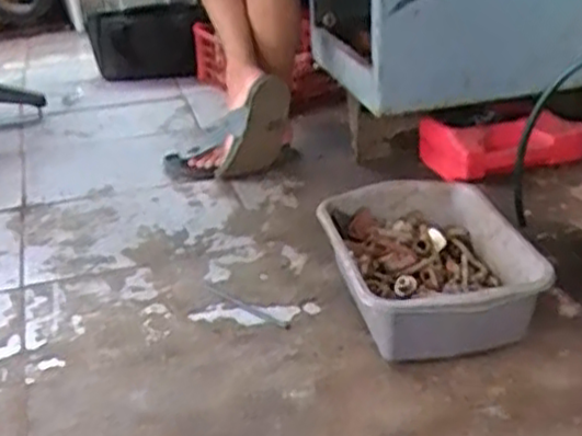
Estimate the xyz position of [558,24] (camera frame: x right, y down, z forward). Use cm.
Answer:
(42.3, -30.6, 123.8)

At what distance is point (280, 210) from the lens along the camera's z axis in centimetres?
131.8

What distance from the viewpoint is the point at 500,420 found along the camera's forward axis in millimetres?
920

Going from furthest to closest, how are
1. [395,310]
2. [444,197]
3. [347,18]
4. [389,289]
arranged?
[347,18] → [444,197] → [389,289] → [395,310]

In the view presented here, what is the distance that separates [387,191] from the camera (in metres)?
1.17

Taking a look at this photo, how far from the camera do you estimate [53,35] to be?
1.73m

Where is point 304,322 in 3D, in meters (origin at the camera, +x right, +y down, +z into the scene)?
(0.018, 0.146, 1.098)

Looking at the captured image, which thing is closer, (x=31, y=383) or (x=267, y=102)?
(x=31, y=383)

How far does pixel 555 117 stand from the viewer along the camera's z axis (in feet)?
4.27

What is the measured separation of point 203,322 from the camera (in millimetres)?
1105

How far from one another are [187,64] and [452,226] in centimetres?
84.3

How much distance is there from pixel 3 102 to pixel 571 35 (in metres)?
1.03

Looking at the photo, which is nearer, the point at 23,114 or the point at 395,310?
the point at 395,310

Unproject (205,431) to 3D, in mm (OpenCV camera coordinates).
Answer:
(-100, 249, 923)

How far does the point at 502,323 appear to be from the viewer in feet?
3.21

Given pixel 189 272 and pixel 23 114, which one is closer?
pixel 189 272

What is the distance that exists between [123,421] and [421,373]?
0.37m

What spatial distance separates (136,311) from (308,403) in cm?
31.1

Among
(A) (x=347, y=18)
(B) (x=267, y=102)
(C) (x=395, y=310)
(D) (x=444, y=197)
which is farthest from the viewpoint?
(A) (x=347, y=18)

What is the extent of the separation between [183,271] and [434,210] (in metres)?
0.39

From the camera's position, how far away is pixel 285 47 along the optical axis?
52.27 inches

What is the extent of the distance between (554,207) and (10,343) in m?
0.88

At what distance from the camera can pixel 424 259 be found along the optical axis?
1.06 metres
